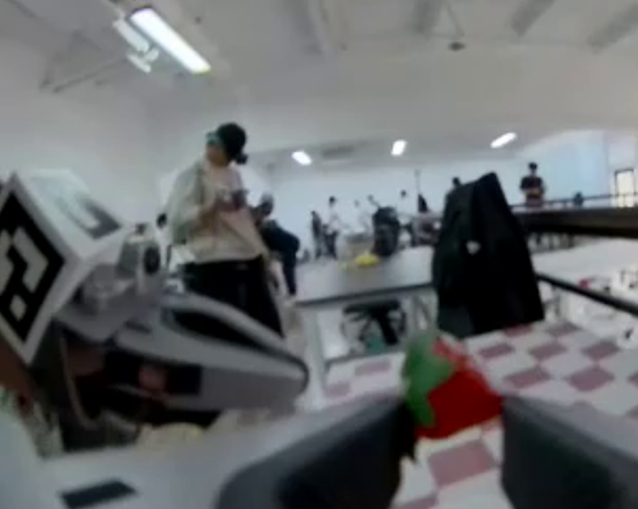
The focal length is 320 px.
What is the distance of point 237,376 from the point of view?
0.165 m

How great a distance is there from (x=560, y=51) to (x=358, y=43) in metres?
2.940

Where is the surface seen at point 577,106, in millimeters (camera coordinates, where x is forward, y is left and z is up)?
(3257, -3535, 2238)

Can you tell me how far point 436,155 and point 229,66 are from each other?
3.249 m

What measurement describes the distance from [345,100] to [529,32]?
2751 mm

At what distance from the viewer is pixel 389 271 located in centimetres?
169.5

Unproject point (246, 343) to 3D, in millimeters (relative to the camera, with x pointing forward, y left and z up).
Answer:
(210, 48, -55)

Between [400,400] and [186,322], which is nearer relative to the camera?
[400,400]

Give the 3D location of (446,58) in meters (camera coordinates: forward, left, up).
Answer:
(3.636, -1.530, 2.699)

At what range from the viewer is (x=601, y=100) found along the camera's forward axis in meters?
3.106

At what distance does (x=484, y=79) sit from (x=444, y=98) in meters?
0.645

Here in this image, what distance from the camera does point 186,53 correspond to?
2898 millimetres

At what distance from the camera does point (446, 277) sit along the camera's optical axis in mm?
994

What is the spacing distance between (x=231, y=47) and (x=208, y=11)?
0.751m

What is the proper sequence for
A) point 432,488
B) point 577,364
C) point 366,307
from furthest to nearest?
1. point 366,307
2. point 577,364
3. point 432,488

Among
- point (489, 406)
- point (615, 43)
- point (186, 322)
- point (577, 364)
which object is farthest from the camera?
point (615, 43)

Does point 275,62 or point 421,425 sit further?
point 275,62

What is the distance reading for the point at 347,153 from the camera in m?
4.916

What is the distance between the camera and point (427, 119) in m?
3.914

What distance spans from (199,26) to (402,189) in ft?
11.285

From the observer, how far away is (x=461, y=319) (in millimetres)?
932

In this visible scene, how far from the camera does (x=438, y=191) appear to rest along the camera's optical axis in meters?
4.644

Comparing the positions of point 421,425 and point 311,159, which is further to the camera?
point 311,159
